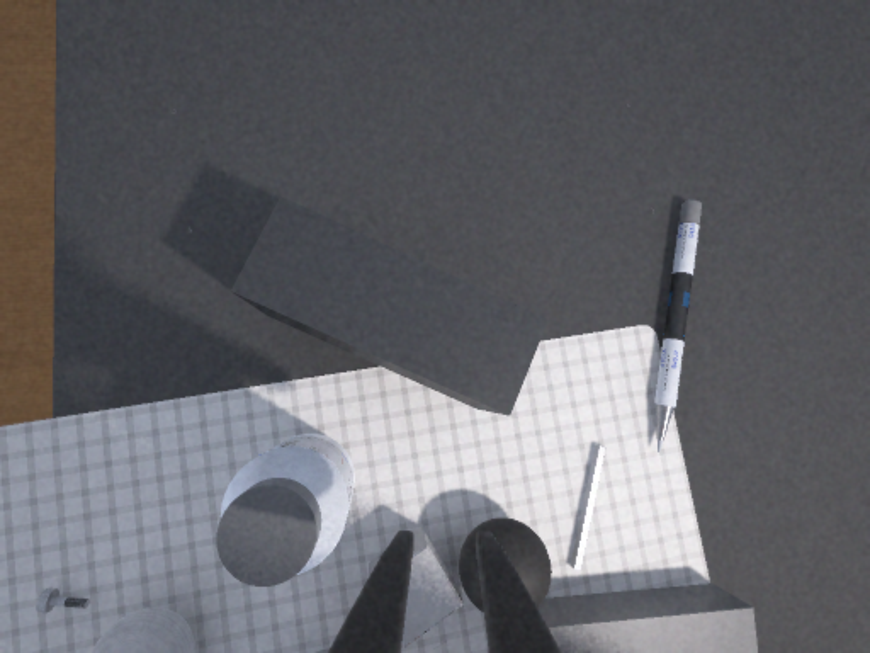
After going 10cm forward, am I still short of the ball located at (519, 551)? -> no
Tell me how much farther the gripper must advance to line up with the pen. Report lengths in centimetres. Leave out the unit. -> 12.1
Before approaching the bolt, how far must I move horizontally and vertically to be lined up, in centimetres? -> 17.3 left and 5.7 down
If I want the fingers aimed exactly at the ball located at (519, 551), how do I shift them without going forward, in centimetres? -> 3.2 right and 3.4 down
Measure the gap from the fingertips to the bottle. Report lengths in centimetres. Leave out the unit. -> 5.0
